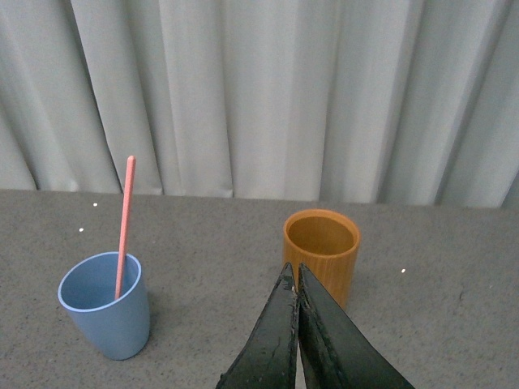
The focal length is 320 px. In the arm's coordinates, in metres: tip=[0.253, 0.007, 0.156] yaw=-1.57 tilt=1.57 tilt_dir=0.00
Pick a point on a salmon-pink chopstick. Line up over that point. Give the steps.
Salmon-pink chopstick: at (124, 228)
Going straight down, the gripper lands: below the image
Offset right in the image ≈ -0.134 m
Offset up in the image ≈ 0.164 m
Image right, in the arm's axes = (cos(yaw), sin(yaw)) = (cos(-1.57), sin(-1.57)) = (0.001, -1.000)
Image up, in the arm's axes = (-sin(yaw), cos(yaw)) = (1.000, 0.001)
Move = offset right × image right + offset up × image up = -0.134 × (0.001, -1.000) + 0.164 × (1.000, 0.001) = (0.164, 0.134) m
New position = tip + move = (0.253, 0.007) + (0.164, 0.134) = (0.417, 0.141) m
Length of the move = √(0.164² + 0.134²) = 0.212 m
Lined up already (within 0.02 m)? 0.212 ≥ 0.02, so no
